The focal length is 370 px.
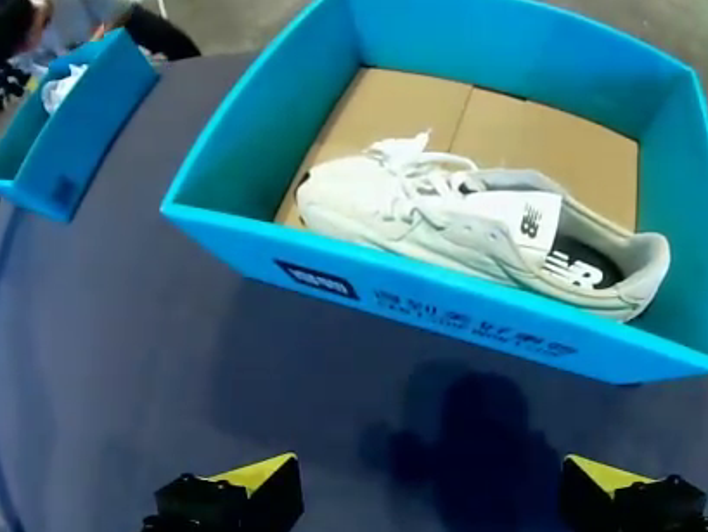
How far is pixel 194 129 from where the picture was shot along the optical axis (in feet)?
1.49

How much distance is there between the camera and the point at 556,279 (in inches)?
7.98

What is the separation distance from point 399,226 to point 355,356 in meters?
0.12

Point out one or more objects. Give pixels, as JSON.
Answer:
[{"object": "box", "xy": [444, 311]}]

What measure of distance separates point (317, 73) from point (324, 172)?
0.439ft

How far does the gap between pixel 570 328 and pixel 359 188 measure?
0.18m

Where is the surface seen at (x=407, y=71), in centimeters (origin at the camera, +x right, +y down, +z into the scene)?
(5.3, -24.2, 40.4)

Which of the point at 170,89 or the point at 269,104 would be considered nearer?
the point at 269,104

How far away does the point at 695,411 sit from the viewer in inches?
8.53

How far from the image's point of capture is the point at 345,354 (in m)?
0.31

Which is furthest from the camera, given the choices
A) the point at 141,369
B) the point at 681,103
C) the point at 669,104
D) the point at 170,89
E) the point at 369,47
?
the point at 170,89

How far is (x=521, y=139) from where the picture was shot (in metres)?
0.35

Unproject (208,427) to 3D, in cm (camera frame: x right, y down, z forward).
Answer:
(-14.8, 14.5, 31.0)

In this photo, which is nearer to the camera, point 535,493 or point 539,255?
point 539,255

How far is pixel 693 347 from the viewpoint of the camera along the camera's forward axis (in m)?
0.15

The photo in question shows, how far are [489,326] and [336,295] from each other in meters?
0.12

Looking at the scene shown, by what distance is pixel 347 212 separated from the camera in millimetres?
274

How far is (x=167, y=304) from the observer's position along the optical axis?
0.36 m
